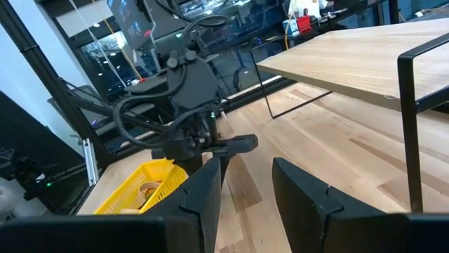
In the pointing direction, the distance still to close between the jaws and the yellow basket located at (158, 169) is 32 centimeters.
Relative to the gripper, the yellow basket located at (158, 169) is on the left.
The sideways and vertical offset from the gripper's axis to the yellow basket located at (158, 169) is 16 centimeters to the left and 19 centimeters down.
